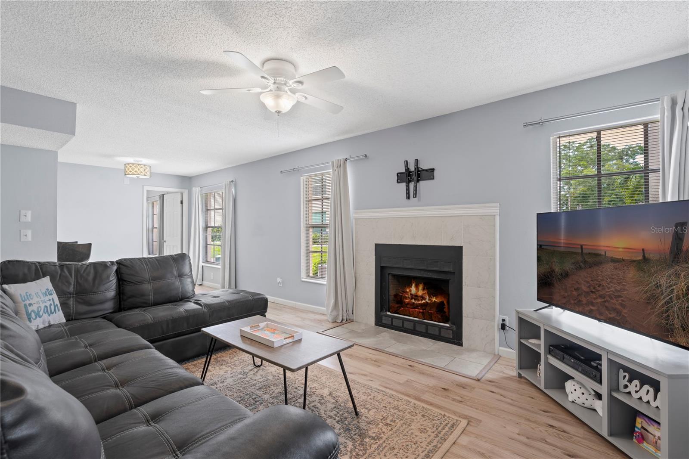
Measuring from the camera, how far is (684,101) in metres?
2.29

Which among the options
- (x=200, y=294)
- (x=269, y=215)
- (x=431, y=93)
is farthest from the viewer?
(x=269, y=215)

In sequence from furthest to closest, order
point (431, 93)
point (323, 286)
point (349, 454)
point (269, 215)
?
1. point (269, 215)
2. point (323, 286)
3. point (431, 93)
4. point (349, 454)

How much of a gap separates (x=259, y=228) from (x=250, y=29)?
4.14 metres

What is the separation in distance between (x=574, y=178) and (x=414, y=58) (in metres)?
1.76

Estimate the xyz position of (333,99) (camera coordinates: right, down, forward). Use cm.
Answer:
(-10, -129, 325)

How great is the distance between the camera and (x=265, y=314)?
3.82 metres

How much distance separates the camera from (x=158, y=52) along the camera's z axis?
7.73 feet

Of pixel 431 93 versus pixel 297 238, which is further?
pixel 297 238

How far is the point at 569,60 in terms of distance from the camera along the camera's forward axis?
98.2 inches

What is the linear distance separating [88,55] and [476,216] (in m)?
3.56

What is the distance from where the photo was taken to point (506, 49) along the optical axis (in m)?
2.35

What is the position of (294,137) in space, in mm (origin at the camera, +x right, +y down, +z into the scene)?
(-689, -1279, 4539)

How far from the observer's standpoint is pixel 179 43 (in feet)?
7.34

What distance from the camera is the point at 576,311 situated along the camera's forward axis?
91.7 inches

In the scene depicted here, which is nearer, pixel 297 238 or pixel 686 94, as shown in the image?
pixel 686 94

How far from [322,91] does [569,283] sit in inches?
102

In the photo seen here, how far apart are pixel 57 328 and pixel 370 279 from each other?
308 centimetres

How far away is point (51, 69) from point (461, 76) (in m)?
3.31

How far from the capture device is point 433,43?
2264mm

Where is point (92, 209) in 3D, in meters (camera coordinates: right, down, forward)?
(-4.70, -0.38, 6.12)

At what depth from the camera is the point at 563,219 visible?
2.47m

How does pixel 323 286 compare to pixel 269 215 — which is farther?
pixel 269 215
